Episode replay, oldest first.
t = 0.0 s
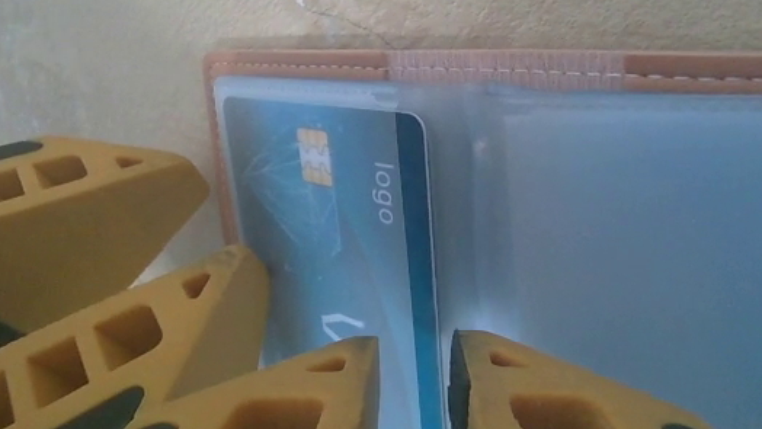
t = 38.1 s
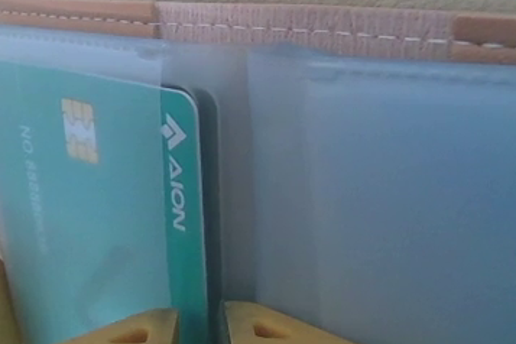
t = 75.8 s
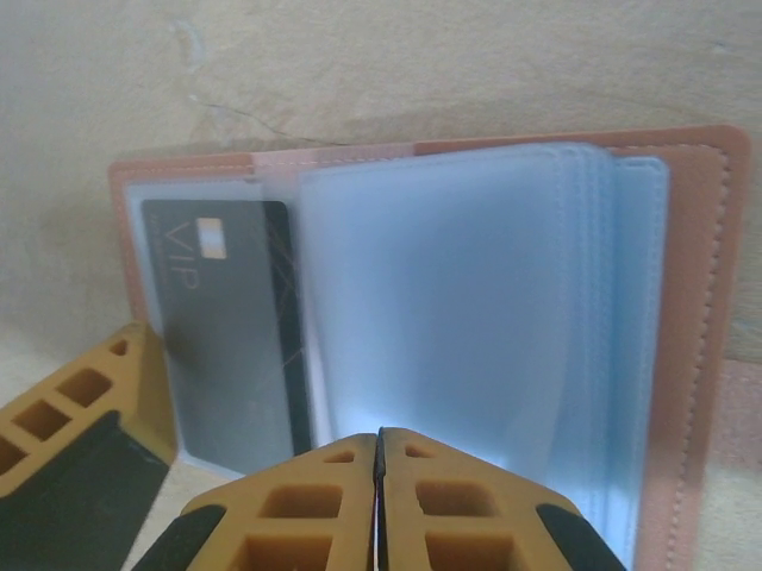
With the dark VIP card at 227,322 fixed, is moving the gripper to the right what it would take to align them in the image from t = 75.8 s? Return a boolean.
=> False
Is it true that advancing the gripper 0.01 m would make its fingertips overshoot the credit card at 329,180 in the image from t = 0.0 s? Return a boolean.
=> False
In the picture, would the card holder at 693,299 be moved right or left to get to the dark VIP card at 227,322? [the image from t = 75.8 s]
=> Left.
